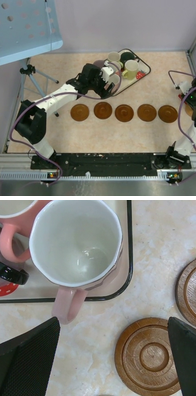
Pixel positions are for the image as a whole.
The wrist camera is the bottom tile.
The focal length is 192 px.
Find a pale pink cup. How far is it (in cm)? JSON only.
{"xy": [75, 240], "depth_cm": 23.4}
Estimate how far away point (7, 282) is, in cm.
27.3
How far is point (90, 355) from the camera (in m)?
0.277
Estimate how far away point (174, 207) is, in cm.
27.8
